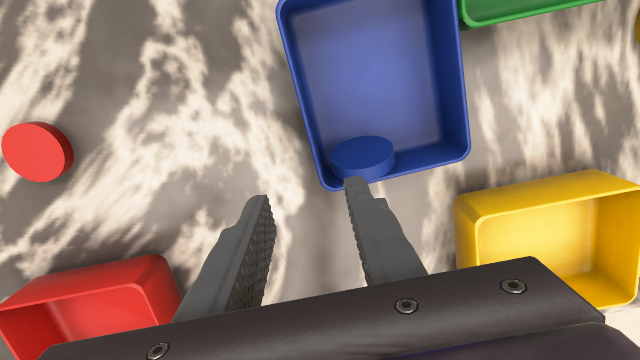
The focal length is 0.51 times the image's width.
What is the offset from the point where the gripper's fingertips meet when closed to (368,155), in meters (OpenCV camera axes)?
(0.038, -0.031, 0.040)

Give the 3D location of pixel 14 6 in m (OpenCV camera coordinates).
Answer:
(-0.203, -0.115, 0.222)

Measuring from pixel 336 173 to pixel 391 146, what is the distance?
42 millimetres

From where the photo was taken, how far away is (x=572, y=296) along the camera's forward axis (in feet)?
0.194

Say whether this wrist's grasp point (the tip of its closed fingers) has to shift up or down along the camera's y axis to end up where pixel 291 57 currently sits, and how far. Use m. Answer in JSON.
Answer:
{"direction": "up", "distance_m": 0.085}

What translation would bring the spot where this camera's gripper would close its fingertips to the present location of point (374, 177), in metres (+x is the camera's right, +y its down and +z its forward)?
(0.041, -0.016, 0.033)

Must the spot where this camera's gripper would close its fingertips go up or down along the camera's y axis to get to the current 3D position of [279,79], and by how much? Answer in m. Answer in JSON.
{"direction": "up", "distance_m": 0.086}

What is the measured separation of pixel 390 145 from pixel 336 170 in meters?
0.041

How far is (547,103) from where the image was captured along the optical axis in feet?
0.822

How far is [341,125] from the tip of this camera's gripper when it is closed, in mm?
87

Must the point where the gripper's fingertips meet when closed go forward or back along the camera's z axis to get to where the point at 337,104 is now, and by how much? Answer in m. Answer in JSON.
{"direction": "forward", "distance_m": 0.059}

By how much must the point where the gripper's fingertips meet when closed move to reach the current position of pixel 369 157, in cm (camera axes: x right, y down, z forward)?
(3.9, -2.9, 3.7)

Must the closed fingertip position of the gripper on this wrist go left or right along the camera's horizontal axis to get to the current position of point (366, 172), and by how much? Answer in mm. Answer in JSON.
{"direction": "right", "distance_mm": 36}

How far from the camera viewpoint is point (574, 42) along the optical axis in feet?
0.778

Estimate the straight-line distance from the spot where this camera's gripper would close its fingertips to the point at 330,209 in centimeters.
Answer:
9.1

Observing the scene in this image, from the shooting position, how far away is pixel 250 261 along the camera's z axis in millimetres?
128

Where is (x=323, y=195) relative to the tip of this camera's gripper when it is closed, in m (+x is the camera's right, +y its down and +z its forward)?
(0.009, -0.002, 0.086)

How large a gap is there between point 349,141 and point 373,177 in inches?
1.61

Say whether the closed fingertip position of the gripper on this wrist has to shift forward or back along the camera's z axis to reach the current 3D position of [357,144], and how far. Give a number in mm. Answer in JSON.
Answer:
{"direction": "forward", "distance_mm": 55}

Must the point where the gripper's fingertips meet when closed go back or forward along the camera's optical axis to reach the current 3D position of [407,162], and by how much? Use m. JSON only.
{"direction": "forward", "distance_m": 0.047}
